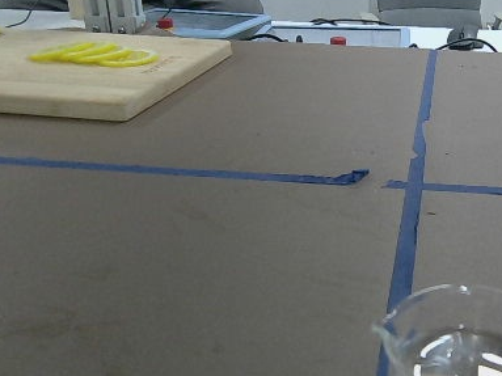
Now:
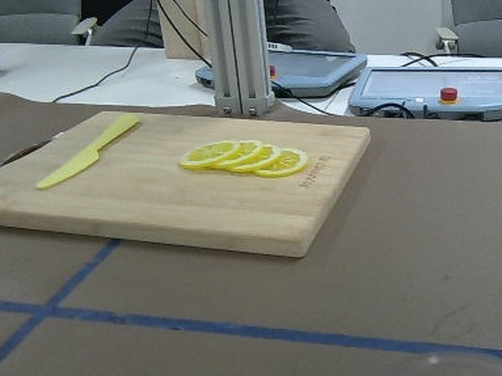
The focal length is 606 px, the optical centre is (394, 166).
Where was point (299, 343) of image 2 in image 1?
[94, 171]
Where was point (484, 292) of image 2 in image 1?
[288, 143]
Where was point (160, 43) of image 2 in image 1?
[65, 7]
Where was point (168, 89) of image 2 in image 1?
hidden
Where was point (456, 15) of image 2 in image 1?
[380, 1]
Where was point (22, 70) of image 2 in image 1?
out of view
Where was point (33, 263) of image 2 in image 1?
out of view
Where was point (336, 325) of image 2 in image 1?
[135, 160]
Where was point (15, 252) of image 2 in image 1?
out of view
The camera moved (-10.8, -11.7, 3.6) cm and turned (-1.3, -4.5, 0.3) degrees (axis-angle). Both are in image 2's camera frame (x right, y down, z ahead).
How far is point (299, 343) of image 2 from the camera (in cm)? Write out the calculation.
Match in image 1: (94, 171)
Lens distortion: small
With the camera's turn undone = (94, 171) rotated by (1.3, 4.5, -0.3) degrees = (151, 159)
Disparity in y = 159 - 343 = -184 px
Pixels from centre = 159 - 166 = -7 px
Depth = (focal length * move down - pixels from centre * move ahead) / disparity = (606 * (-11.7) - (-7) * 3.6) / (-184) = (-7090.2 - (-25.2)) / (-184) = -7065 / (-184) = 38.4 cm
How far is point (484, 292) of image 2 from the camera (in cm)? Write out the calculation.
Match in image 1: (288, 143)
Lens distortion: small
With the camera's turn undone = (288, 143) rotated by (1.3, 4.5, -0.3) degrees = (336, 130)
Disparity in y = 130 - 292 = -162 px
Pixels from centre = 130 - 166 = -36 px
Depth = (focal length * move down - pixels from centre * move ahead) / disparity = (606 * (-11.7) - (-36) * 3.6) / (-162) = (-7090.2 - (-129.6)) / (-162) = -6960.6 / (-162) = 43.0 cm
